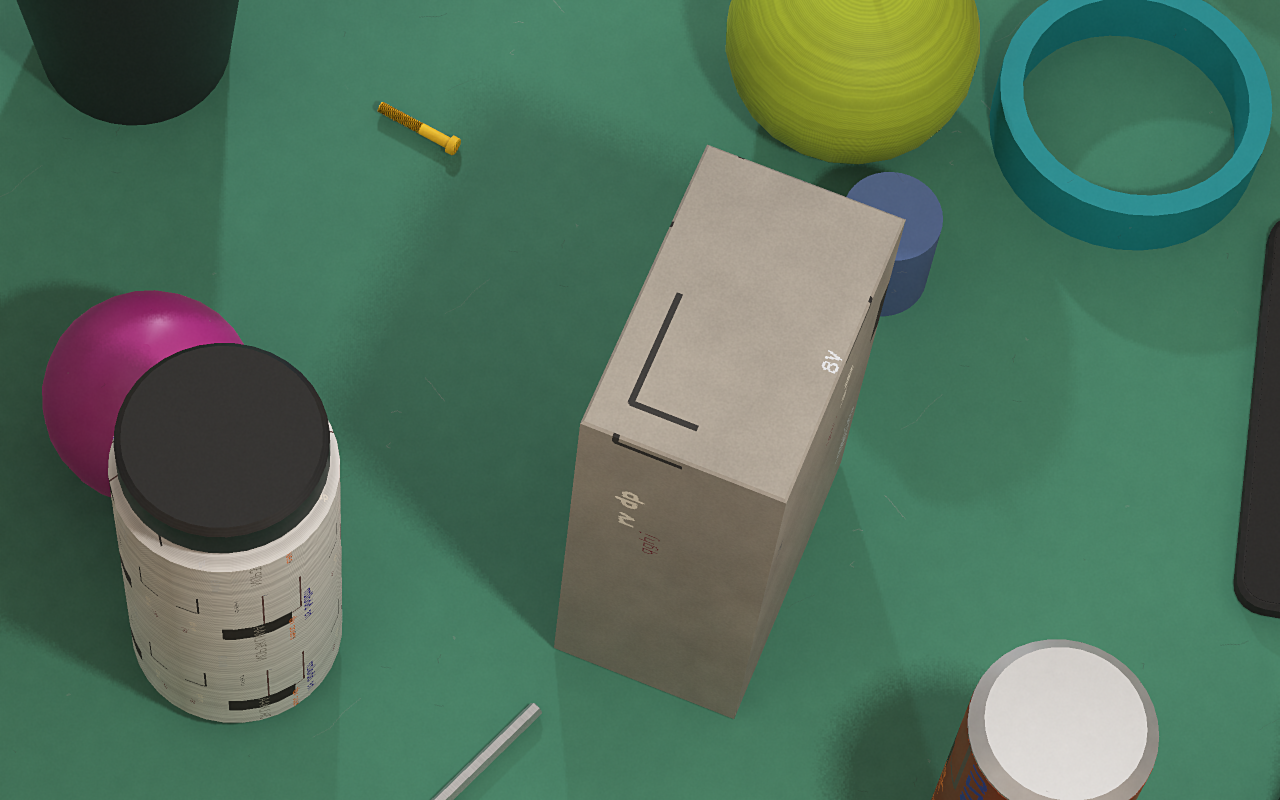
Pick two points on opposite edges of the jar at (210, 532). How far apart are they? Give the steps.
True size ~ 6.3 cm
Opposite edges: (117, 535), (340, 530)
Apparent size = sqrt((340 - 117)**2 + (535 - 530)**2) = 223 px
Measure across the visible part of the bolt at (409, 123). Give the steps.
True size ~ 3.1 cm
Opposite edges: (378, 108), (458, 148)
Apparent size = sqrt((458 - 378)**2 + (148 - 108)**2) = 89 px
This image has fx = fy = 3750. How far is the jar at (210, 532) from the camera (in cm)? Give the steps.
Distance = focal length * true size / apparent size = 3750 * 6.3 / 223 = 105.9 cm
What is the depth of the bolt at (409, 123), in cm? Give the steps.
Distance = focal length * true size / apparent size = 3750 * 3.1 / 89 = 130.6 cm
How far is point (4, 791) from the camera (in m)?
1.138
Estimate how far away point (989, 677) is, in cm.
103.3
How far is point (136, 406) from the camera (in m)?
1.041
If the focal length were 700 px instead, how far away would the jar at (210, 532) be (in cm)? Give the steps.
Distance = focal length * true size / apparent size = 700 * 6.3 / 223 = 19.8 cm
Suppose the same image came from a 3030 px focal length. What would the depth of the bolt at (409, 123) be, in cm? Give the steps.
Distance = focal length * true size / apparent size = 3030 * 3.1 / 89 = 105.5 cm
